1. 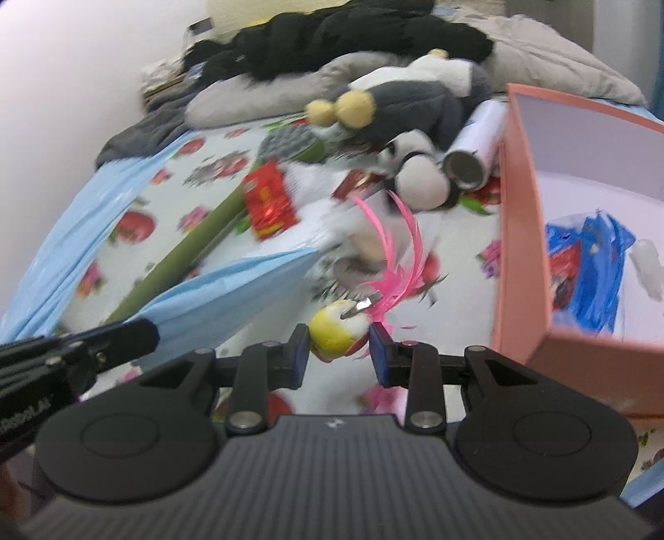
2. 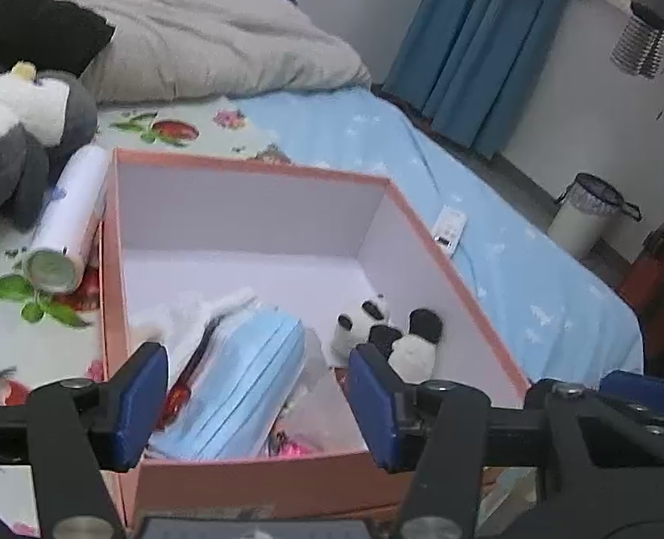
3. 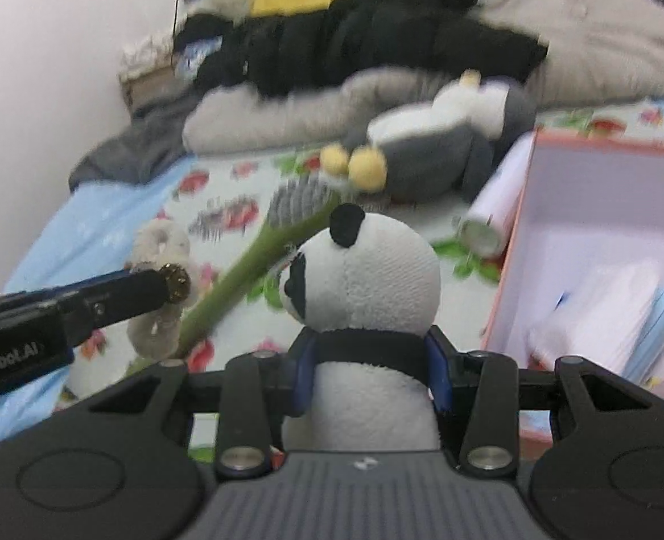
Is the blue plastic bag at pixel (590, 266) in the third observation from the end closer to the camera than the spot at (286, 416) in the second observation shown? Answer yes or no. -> yes
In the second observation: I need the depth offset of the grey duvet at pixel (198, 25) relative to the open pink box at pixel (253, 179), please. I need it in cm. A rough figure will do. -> 38 centimeters
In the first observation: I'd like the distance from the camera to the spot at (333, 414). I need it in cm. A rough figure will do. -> 21 centimeters
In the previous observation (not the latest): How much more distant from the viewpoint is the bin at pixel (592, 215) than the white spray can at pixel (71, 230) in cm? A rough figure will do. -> 162 centimeters
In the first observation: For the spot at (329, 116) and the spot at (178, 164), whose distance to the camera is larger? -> the spot at (178, 164)
